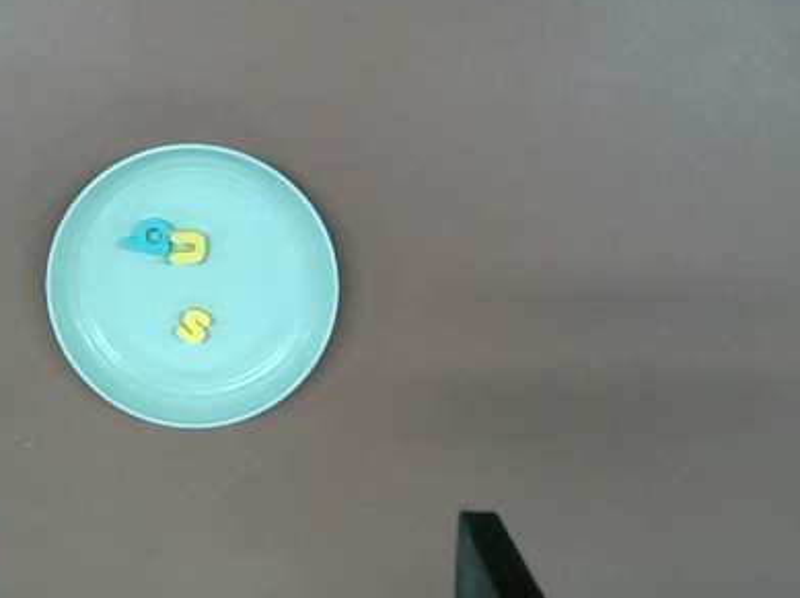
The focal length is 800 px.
aligned with the blue plate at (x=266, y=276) within 3 centimeters?

yes

From the camera, how far is the blue plate, in centimetres? Roughly is fine. Just the number.

56

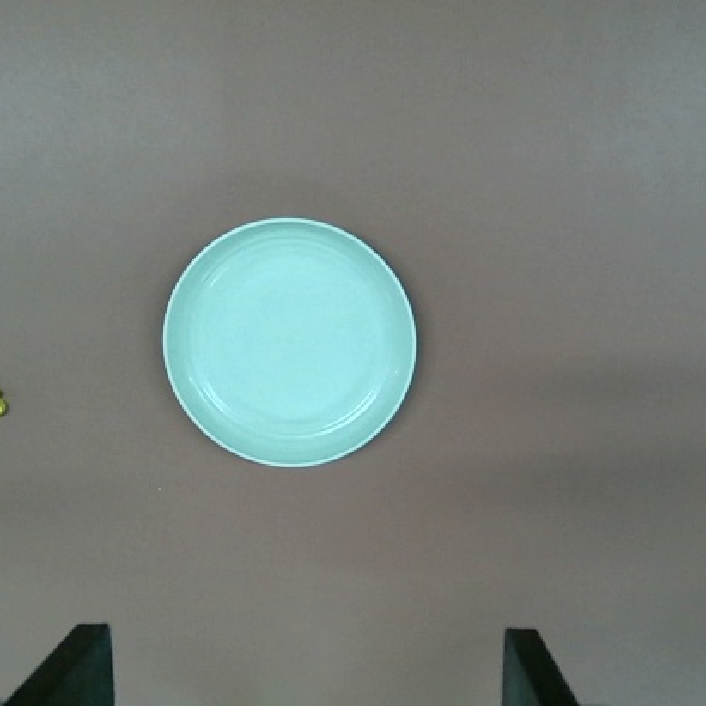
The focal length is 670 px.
From the camera, how far is the blue plate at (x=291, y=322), in centimetres? Roughly is fine. Just the number.

54

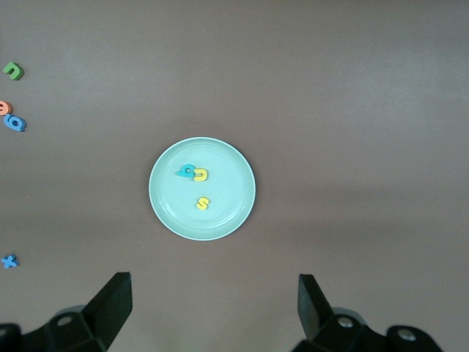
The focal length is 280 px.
From the camera, how far is the blue plate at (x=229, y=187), in centimetres? Roughly is fine. Just the number.

55

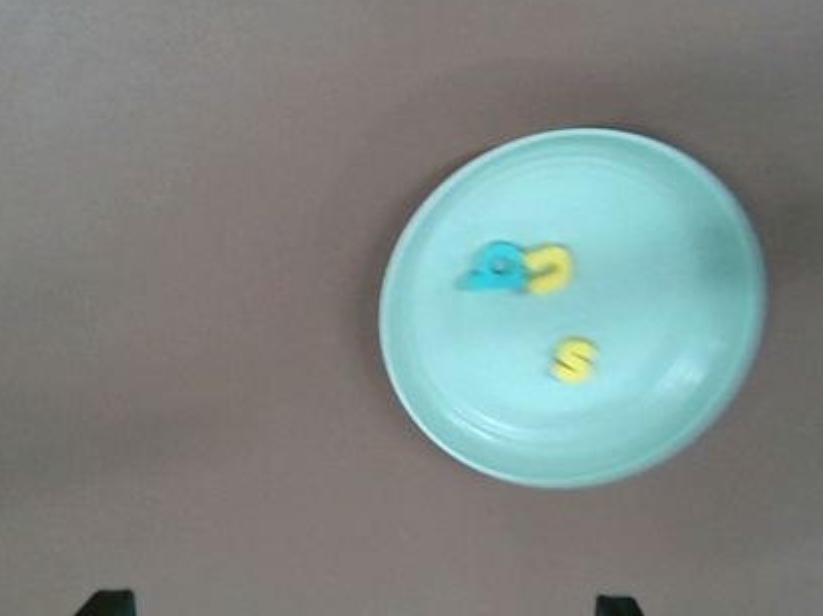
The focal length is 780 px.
From the camera, how far is the blue plate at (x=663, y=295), in centimetres? Roughly is fine. Just the number.

42

